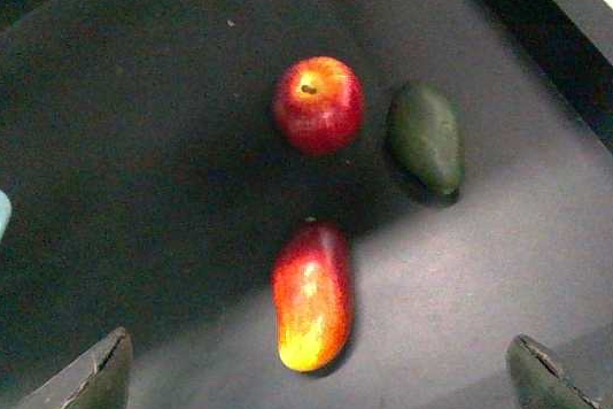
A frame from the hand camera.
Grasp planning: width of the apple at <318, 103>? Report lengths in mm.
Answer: Approximately 75mm.
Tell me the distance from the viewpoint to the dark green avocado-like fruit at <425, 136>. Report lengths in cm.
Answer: Approximately 36.2cm.
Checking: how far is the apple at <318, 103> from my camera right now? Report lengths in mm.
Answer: Approximately 373mm.
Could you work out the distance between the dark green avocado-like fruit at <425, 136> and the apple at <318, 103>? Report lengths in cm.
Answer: Approximately 8.9cm.
